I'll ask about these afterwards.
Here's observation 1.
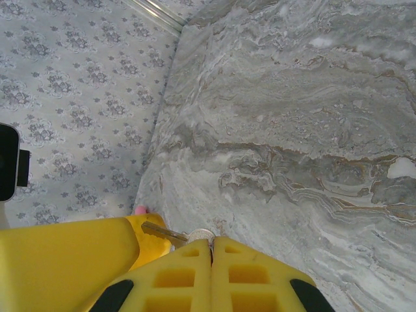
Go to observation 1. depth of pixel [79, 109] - 568 mm.
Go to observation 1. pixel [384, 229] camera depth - 194 mm.
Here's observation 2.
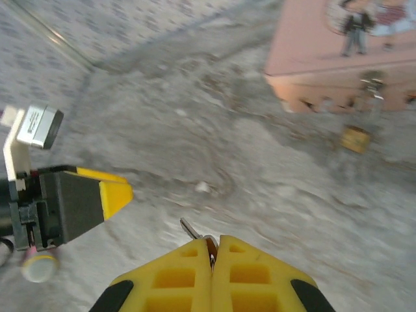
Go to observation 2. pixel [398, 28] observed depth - 251 mm.
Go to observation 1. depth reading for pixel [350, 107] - 244 mm.
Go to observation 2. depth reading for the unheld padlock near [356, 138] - 303 mm.
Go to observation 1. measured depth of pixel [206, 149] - 418 mm.
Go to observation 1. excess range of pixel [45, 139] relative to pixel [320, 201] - 284 mm.
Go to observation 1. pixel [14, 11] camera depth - 504 mm.
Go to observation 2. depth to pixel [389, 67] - 246 mm.
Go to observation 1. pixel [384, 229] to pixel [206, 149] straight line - 272 mm.
